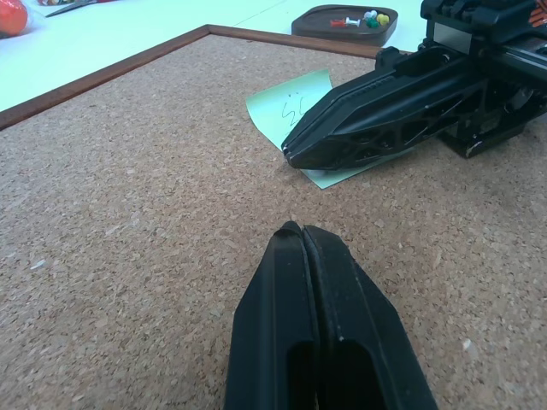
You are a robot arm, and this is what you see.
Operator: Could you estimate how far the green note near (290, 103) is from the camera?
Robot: 17.7 cm or so.
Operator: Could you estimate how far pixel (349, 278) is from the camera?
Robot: 7.2 cm or so.
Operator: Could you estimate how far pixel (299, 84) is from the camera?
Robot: 18.1 cm or so.
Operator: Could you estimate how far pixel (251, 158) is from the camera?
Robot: 15.3 cm or so.
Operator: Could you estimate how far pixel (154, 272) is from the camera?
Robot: 10.9 cm or so.
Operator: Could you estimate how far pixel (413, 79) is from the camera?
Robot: 12.3 cm or so.
